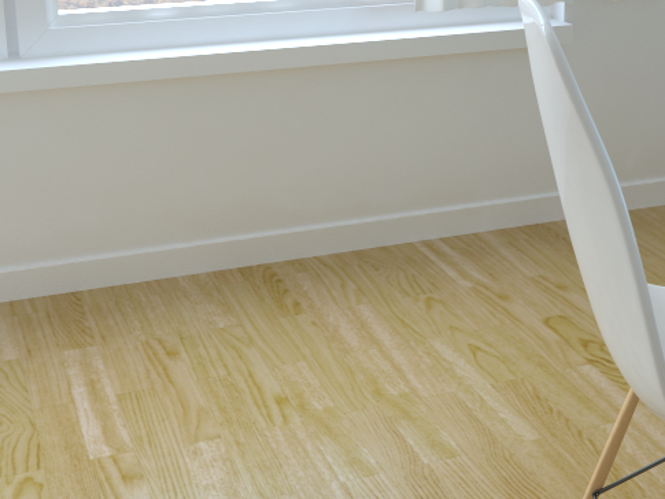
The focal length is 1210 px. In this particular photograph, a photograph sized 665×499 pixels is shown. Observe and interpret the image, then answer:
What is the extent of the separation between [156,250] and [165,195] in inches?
5.3

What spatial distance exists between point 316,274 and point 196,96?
51 centimetres

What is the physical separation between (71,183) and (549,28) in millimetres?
1814

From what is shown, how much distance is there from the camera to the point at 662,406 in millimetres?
1231

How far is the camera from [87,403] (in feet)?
7.83

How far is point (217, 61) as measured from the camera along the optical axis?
2770 millimetres

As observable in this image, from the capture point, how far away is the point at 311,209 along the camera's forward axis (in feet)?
9.93

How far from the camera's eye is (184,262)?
296 cm

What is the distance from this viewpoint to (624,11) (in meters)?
3.12

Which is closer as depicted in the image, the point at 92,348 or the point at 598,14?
the point at 92,348

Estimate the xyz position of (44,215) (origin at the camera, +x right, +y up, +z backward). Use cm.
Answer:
(-65, 8, -282)

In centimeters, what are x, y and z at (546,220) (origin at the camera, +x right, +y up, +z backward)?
(58, 8, -325)

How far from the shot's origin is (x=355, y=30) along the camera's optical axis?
297cm

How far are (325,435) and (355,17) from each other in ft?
3.78

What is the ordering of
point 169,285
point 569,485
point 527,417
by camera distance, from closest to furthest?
1. point 569,485
2. point 527,417
3. point 169,285

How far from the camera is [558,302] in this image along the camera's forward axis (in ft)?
9.06

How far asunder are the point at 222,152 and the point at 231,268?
29 centimetres

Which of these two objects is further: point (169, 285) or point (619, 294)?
point (169, 285)

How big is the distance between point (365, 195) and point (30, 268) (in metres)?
0.82

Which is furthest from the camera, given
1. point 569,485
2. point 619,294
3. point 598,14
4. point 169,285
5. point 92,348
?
point 598,14

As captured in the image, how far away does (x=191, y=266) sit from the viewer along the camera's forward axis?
2.97 metres

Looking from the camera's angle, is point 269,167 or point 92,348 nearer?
point 92,348

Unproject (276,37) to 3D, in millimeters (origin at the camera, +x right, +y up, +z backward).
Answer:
(-137, 511, -2909)
